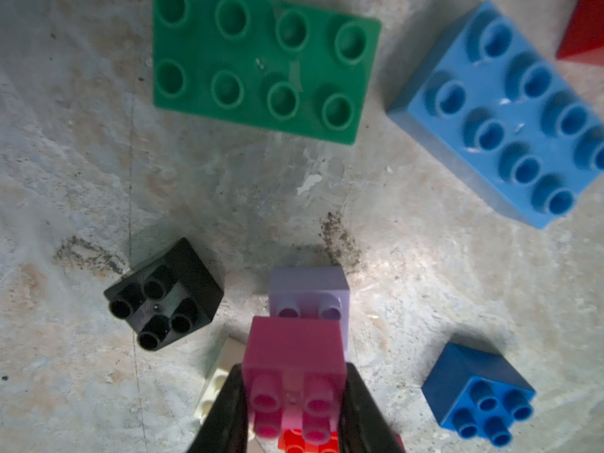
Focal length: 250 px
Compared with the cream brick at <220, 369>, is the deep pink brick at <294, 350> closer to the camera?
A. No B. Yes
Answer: B.
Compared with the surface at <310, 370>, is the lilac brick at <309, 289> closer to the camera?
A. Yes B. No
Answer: B.
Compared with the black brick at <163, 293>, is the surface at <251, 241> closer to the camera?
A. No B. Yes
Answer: A.
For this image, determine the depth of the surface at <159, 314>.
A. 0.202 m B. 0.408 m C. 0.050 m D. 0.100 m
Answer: D.
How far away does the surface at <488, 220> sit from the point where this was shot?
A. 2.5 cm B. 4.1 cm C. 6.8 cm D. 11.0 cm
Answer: D.
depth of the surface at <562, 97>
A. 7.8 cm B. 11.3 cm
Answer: A.
